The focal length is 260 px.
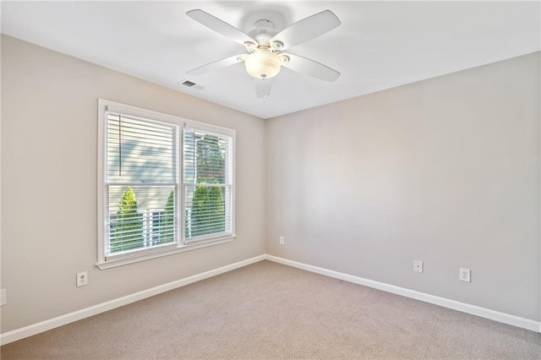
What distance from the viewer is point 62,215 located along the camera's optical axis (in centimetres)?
237

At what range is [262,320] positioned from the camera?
246 cm

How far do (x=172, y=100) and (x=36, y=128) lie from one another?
1.35 meters

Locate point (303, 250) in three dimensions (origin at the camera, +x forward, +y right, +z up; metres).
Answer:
(3.97, 0.50, -1.06)

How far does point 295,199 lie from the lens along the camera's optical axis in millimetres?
4098

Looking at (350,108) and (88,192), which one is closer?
(88,192)

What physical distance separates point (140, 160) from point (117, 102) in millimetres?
632

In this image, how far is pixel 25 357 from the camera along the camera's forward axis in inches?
75.0

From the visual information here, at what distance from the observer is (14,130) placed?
212 cm

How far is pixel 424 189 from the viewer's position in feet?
9.43

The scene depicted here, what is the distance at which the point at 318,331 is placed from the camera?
2.28 meters

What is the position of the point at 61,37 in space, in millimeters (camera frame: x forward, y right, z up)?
(2105, -1669, 1136)

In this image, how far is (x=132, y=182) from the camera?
9.25ft

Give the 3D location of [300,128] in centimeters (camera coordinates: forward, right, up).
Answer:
(402, 46, 78)

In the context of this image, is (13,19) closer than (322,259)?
Yes

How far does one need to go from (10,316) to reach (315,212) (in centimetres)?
329

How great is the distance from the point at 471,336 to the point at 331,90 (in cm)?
274

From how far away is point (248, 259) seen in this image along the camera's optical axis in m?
4.19

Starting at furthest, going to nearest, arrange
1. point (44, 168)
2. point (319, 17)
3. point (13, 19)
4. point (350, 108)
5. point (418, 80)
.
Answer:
point (350, 108), point (418, 80), point (44, 168), point (13, 19), point (319, 17)

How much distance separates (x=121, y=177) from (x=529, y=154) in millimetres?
3854

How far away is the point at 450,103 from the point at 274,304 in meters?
2.77

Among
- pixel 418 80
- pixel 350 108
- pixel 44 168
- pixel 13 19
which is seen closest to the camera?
pixel 13 19

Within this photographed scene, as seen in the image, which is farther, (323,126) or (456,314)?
(323,126)
